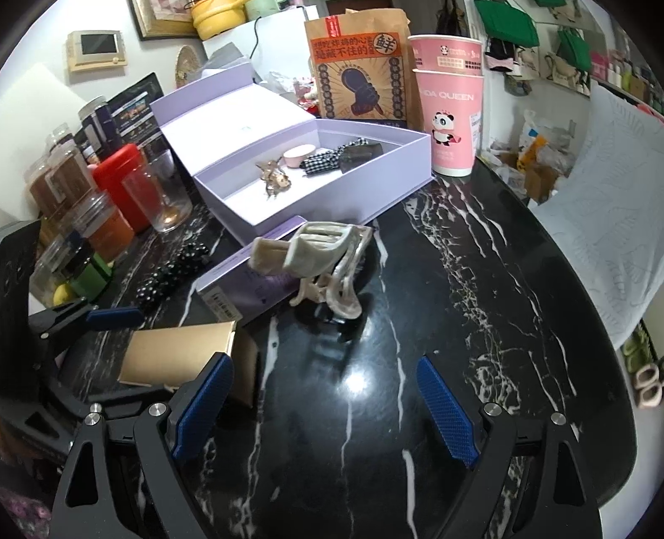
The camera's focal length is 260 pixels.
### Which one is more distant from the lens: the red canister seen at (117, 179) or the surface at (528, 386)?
the red canister seen at (117, 179)

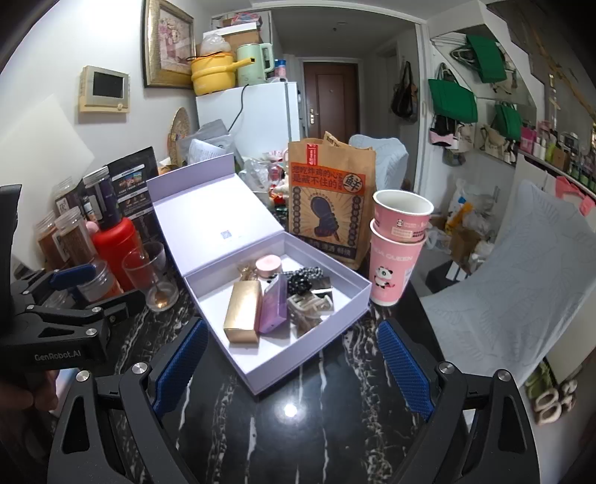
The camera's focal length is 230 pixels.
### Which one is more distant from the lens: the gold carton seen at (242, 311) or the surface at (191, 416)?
the gold carton seen at (242, 311)

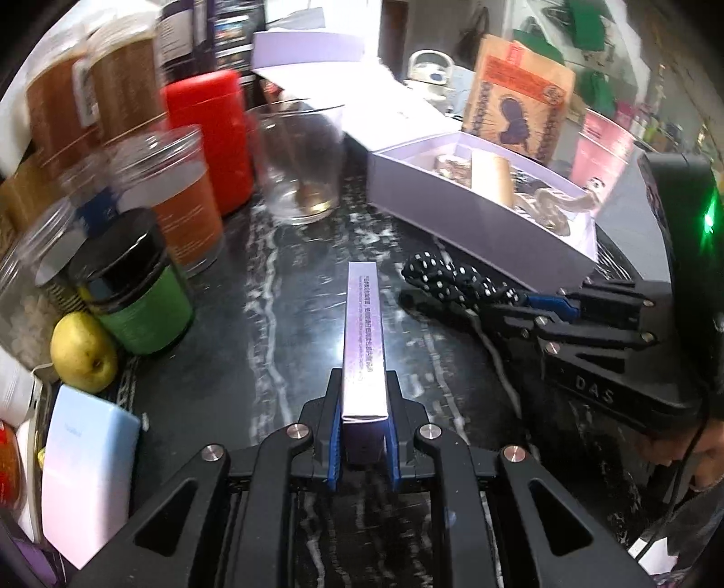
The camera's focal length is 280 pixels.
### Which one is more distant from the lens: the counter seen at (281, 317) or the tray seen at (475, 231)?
the tray

